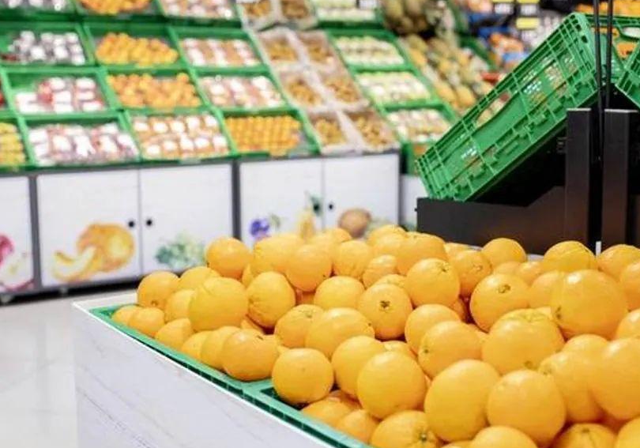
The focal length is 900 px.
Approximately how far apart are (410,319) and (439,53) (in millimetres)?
7978

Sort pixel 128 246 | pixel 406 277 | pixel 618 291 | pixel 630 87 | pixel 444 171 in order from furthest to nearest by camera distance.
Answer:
pixel 128 246, pixel 444 171, pixel 630 87, pixel 406 277, pixel 618 291

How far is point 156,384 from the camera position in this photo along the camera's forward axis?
2040mm

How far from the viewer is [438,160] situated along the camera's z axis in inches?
120

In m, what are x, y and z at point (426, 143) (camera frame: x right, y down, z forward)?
(0.94, -0.72, 7.96)

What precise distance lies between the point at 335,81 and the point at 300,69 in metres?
0.35

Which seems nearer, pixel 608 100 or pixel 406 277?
pixel 406 277

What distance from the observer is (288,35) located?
860 cm

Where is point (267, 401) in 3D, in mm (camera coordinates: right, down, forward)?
(-100, 338, 1704)

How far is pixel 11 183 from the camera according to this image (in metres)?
6.15

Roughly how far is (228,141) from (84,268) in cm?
154

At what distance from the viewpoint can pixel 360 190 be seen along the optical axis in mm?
7626

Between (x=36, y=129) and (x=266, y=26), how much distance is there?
8.86 ft

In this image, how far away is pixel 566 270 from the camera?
6.60 ft

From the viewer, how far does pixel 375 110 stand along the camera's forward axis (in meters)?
8.19

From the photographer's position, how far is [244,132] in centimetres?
736

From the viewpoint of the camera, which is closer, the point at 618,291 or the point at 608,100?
the point at 618,291

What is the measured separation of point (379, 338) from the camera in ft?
6.38

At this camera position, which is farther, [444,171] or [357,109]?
[357,109]

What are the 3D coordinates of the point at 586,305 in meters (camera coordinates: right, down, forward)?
(0.48, 0.15, 1.62)

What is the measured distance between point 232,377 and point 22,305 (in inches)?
186

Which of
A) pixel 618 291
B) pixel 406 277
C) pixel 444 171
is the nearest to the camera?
pixel 618 291

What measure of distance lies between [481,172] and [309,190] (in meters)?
4.56
